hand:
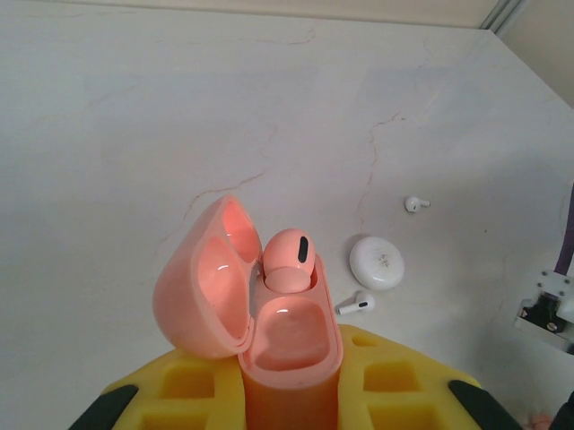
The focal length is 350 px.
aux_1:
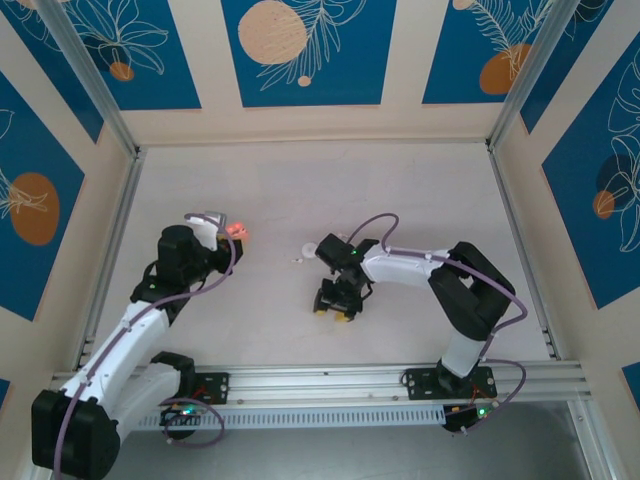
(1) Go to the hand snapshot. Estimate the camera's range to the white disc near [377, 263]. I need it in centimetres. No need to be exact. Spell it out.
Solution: Thirty centimetres
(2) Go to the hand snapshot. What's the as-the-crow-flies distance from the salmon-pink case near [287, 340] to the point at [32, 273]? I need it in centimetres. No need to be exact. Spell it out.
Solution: Twenty-four centimetres
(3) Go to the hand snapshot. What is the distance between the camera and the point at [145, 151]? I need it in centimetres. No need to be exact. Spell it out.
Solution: Thirty-two centimetres
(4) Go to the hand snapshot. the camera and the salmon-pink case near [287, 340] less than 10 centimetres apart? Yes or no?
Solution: Yes
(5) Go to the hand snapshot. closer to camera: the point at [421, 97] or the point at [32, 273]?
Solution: The point at [32, 273]
